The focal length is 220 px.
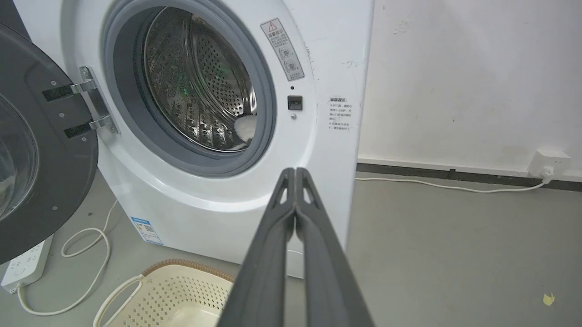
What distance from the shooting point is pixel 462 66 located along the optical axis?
2.206 ft

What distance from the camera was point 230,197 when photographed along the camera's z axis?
1.610 ft

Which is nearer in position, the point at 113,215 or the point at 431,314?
the point at 431,314

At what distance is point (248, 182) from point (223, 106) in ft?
1.375

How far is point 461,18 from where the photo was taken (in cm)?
61.2

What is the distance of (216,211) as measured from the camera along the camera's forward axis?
500 mm

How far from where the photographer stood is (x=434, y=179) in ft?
2.867

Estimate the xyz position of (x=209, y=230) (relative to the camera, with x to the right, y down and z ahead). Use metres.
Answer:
(-0.199, 0.172, 0.553)

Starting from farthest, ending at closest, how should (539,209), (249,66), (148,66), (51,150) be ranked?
(539,209) → (148,66) → (51,150) → (249,66)

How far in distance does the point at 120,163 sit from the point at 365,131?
30.97 inches

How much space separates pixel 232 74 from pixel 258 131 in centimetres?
43.1

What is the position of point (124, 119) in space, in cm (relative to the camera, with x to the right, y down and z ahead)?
(-34.2, -8.6, 45.3)

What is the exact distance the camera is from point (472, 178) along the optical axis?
2.737ft

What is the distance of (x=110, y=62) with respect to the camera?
15.28 inches

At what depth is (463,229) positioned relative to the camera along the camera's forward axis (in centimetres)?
68.3

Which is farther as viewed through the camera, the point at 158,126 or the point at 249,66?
the point at 158,126

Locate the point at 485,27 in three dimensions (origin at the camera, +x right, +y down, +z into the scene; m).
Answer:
(0.558, -0.381, 0.607)

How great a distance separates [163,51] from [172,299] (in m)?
0.582

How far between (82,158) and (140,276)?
271mm

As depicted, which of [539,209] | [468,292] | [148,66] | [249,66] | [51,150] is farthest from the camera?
[539,209]

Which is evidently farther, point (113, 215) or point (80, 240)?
point (113, 215)

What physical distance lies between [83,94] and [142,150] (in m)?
0.149

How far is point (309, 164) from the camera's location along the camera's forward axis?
36.4cm
